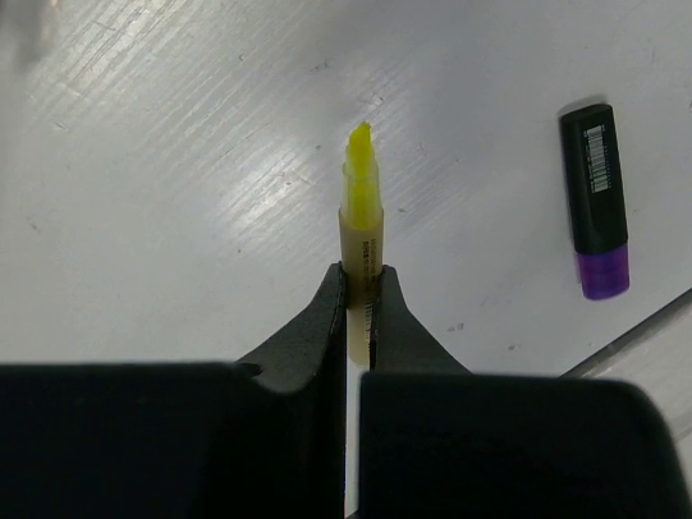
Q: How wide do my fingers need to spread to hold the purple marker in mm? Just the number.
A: 27
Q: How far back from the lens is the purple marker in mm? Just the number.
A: 241
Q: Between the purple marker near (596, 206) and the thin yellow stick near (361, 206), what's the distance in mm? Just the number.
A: 166
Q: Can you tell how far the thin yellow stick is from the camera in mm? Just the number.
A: 114
